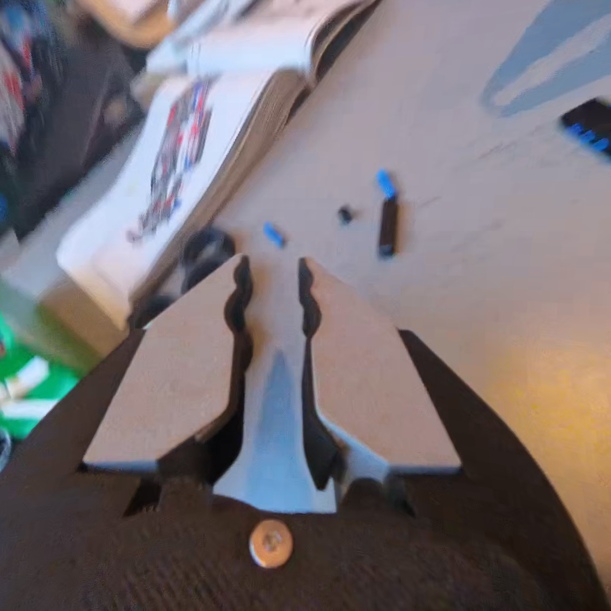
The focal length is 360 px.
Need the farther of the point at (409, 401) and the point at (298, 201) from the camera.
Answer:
the point at (298, 201)
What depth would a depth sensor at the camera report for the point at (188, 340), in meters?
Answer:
0.089 meters
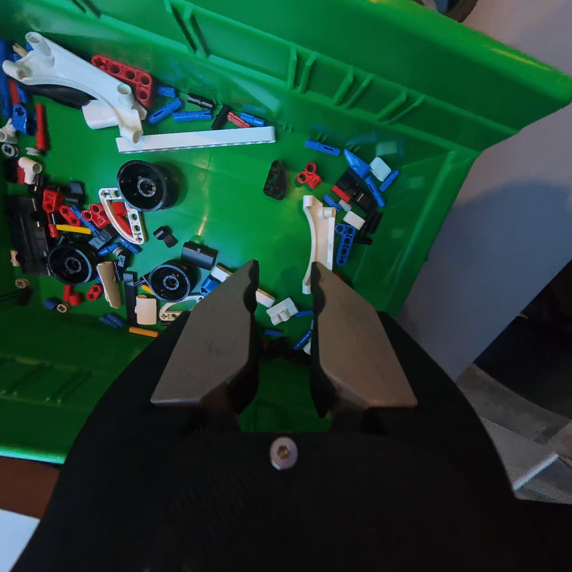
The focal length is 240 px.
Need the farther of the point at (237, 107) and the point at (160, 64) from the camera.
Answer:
the point at (237, 107)
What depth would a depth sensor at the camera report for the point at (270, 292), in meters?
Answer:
0.202 meters
